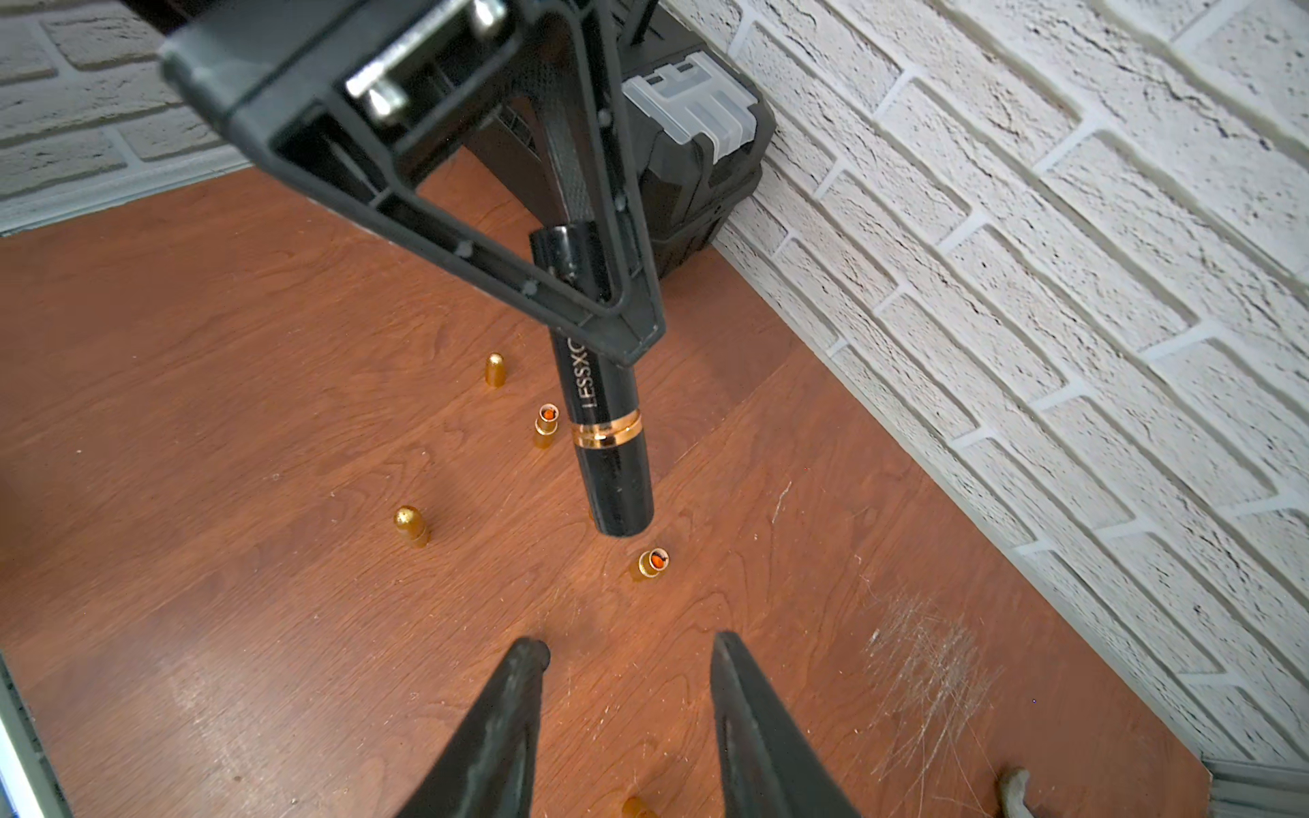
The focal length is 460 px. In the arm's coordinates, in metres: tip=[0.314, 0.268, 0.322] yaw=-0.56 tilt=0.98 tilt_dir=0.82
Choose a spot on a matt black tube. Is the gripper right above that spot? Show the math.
Matt black tube: pixel (602, 404)
Where the gripper would land: (528, 663)
Offset right in the picture ≈ -0.010 m, ignoring height (the point only appears right of the landing spot because of the viewpoint)
Offset up in the picture ≈ 0.057 m
Picture right, in the arm's axes = (cos(yaw), sin(yaw)) = (cos(-0.56), sin(-0.56)) = (0.847, -0.531)
Picture up, in the arm's axes = (-sin(yaw), cos(yaw)) = (0.531, 0.847)
Move = offset right × picture right + offset up × picture up = -0.010 × (0.847, -0.531) + 0.057 × (0.531, 0.847) = (0.022, 0.054) m
Target = tip + move = (0.314, 0.268) + (0.022, 0.054) = (0.336, 0.322) m
Distance to move = √(0.022² + 0.054²) = 0.058 m
Lined up (within 0.02 m)? 0.058 ≥ 0.02, so no
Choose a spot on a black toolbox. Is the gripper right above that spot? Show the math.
Black toolbox: pixel (702, 123)
Where the gripper would land: (528, 663)
Offset right in the picture ≈ 0.093 m
Offset up in the picture ≈ 0.402 m
Picture right, in the arm's axes = (cos(yaw), sin(yaw)) = (cos(-0.56), sin(-0.56)) = (0.847, -0.531)
Picture up, in the arm's axes = (-sin(yaw), cos(yaw)) = (0.531, 0.847)
Move = offset right × picture right + offset up × picture up = 0.093 × (0.847, -0.531) + 0.402 × (0.531, 0.847) = (0.292, 0.291) m
Target = tip + move = (0.314, 0.268) + (0.292, 0.291) = (0.606, 0.559) m
Distance to move = √(0.292² + 0.291²) = 0.412 m
Lined up (within 0.02 m)? 0.412 ≥ 0.02, so no
